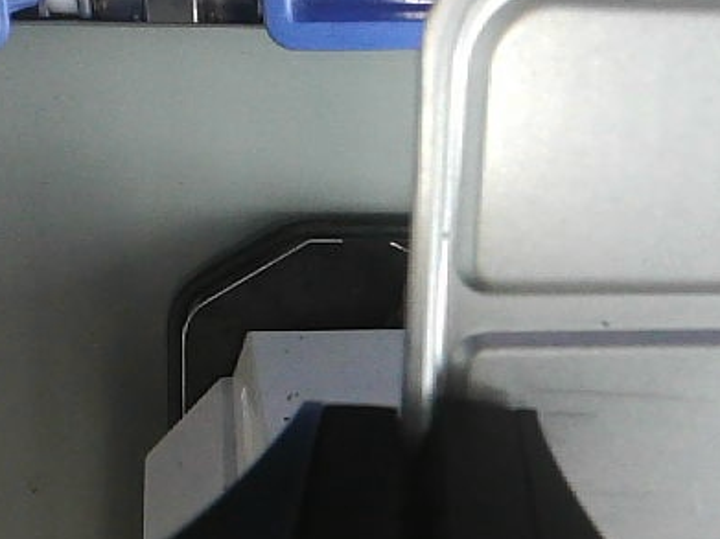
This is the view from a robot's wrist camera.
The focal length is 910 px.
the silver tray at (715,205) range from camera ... 13.1 centimeters
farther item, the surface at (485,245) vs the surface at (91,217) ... the surface at (91,217)
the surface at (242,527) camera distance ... 9.0 centimeters
